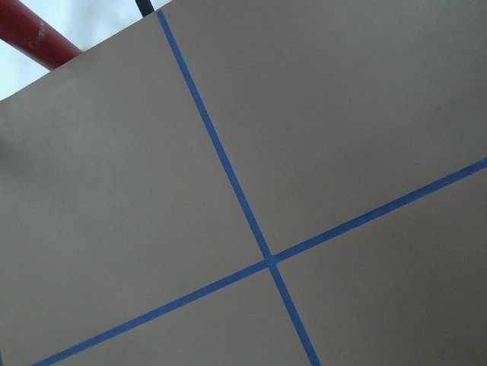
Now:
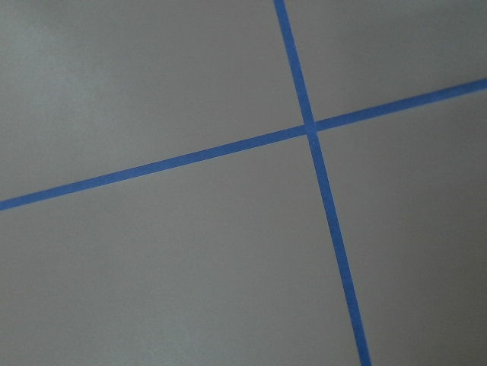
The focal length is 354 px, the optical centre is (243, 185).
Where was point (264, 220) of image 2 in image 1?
[248, 344]
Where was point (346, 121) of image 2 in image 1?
[297, 251]
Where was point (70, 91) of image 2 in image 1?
[87, 262]
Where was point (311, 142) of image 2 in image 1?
[273, 273]
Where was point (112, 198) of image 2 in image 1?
[127, 344]
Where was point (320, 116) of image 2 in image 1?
[276, 250]
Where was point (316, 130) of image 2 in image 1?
[275, 262]
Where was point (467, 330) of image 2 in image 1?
out of view
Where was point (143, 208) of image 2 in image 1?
[152, 348]
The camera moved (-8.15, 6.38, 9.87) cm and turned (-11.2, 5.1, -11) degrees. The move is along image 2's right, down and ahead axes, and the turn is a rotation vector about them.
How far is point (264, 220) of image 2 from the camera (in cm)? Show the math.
Same point in image 1: (248, 344)
Lens distortion: small
Without the rotation = (248, 344) rotated by (11.2, -5.1, 11) degrees = (195, 263)
Parallax in x = 195 − 264 = -69 px
Pixels from centre = 195 − 243 = -48 px
Depth = (focal length × move right − pixels from centre × move ahead) ÷ parallax = (354 × (-8.15) − (-48) × 9.87) ÷ (-69) = (-2885.1 − (-473.76)) ÷ (-69) = -2411.34 ÷ (-69) = 34.9 cm
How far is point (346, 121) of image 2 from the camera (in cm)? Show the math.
Same point in image 1: (297, 251)
Lens distortion: small
Without the rotation = (297, 251) rotated by (11.2, -5.1, 11) degrees = (258, 187)
Parallax in x = 258 − 346 = -88 px
Pixels from centre = 258 − 243 = 15 px
Depth = (focal length × move right − pixels from centre × move ahead) ÷ parallax = (354 × (-8.15) − 15 × 9.87) ÷ (-88) = (-2885.1 − 148.05) ÷ (-88) = -3033.15 ÷ (-88) = 34.5 cm
